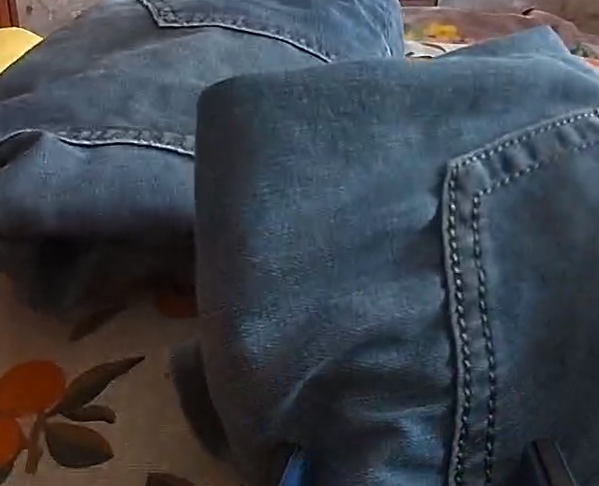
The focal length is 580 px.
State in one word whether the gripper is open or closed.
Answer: Open
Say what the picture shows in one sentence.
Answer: Folded blue denim garments with visible stitching lie on a light cloth printed with orange fruit and leaves, with dark gripper tips at the bottom edge.
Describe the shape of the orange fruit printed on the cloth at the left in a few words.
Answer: Round
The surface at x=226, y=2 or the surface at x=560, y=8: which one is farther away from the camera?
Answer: The surface at x=560, y=8.
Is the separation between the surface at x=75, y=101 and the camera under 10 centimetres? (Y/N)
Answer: N.
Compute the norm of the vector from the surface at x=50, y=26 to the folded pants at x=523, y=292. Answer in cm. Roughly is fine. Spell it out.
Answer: Two hundred fifteen centimetres.
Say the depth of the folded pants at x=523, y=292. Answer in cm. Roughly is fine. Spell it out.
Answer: Twelve centimetres.
